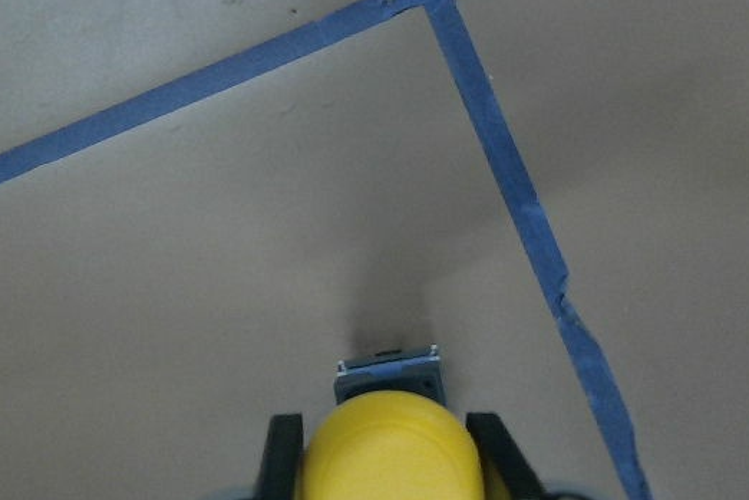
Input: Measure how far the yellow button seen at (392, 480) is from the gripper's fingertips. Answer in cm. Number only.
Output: 1.5
